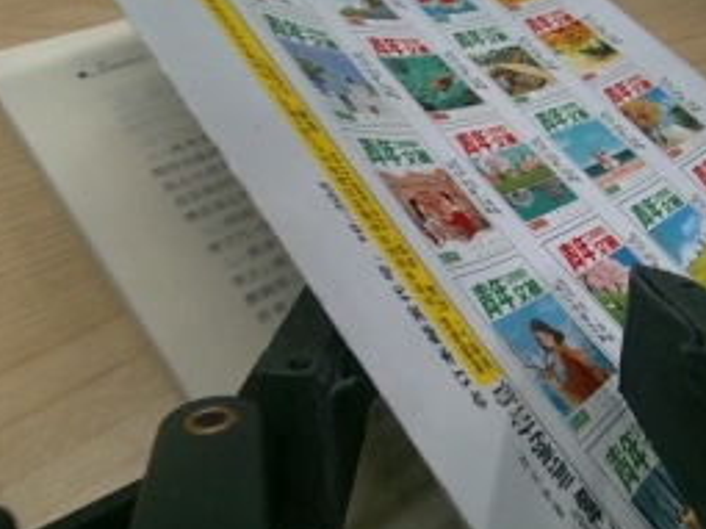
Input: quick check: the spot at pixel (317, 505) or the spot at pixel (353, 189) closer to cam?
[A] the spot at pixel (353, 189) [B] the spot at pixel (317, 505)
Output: B
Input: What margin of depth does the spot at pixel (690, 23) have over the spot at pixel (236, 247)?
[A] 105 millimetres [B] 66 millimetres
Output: A
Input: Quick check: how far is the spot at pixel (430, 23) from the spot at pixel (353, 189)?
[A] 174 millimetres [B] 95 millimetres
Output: B
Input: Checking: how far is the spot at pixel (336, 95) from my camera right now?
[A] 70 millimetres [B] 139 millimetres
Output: B
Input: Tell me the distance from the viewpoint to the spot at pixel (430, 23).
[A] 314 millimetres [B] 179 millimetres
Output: B
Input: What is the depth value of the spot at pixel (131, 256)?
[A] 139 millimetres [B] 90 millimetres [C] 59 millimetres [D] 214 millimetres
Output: A
